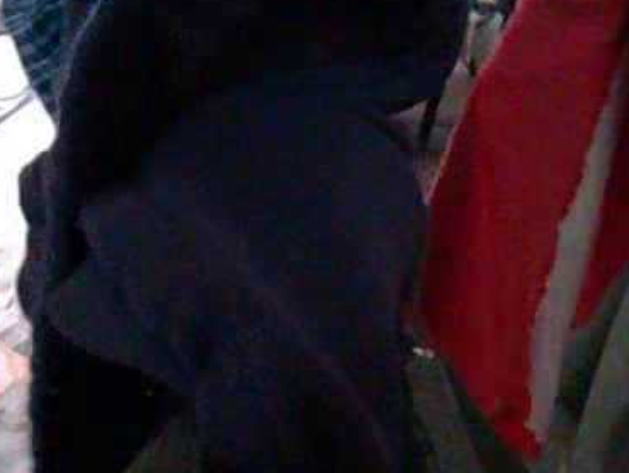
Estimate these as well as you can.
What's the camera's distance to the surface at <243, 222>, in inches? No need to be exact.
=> I'd estimate 3 in.
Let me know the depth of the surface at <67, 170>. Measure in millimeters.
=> Depth: 82 mm.
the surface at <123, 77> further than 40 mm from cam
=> yes
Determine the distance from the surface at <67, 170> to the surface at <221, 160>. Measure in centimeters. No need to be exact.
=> I get 2 cm.
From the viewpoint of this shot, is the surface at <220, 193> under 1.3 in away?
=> no
